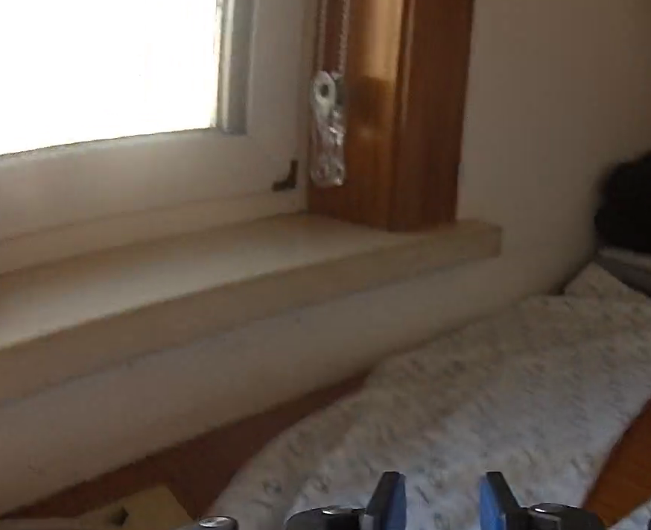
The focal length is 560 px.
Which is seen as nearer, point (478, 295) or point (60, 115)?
point (60, 115)

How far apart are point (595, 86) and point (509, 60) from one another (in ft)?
0.630

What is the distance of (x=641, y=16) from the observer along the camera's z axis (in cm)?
65.7

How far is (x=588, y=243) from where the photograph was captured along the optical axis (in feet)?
2.261

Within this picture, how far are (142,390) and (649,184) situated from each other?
25.17 inches

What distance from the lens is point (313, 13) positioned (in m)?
0.452

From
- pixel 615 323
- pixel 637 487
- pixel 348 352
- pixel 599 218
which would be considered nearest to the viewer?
pixel 637 487

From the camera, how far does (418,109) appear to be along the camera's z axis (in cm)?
41.2

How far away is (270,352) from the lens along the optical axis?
0.387m

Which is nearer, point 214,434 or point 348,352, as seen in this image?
point 214,434

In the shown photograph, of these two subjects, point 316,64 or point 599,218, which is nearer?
point 316,64

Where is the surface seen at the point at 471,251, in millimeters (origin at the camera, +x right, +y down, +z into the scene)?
(120, -12, 452)

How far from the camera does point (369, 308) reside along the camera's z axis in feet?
1.451

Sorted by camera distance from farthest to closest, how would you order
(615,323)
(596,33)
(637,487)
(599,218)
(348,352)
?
(599,218), (596,33), (615,323), (348,352), (637,487)

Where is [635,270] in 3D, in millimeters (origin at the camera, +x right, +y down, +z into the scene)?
(387, -2, 629)

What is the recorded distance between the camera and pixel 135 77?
1.344 feet

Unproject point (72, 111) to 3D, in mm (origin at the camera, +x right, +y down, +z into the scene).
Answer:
(-195, -119, 382)

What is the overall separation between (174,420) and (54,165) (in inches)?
7.63

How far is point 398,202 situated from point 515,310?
0.220m

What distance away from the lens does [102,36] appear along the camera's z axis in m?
0.384

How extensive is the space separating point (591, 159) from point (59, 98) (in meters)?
0.595

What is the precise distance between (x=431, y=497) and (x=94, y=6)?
41.3 centimetres

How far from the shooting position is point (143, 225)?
1.342 feet
